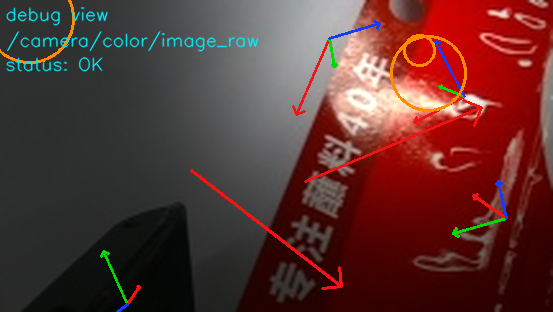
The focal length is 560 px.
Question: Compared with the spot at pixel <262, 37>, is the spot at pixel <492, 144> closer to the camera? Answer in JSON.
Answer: {"value": true}

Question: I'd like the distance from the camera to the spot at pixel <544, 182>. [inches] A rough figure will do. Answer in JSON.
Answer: {"value_in": 4}

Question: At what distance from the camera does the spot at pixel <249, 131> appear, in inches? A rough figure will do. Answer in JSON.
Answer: {"value_in": 5}

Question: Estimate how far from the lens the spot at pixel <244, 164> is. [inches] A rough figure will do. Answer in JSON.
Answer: {"value_in": 5}

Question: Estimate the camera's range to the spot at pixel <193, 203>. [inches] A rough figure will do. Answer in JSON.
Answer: {"value_in": 5}

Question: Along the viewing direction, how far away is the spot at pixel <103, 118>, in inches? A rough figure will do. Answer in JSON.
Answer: {"value_in": 5}

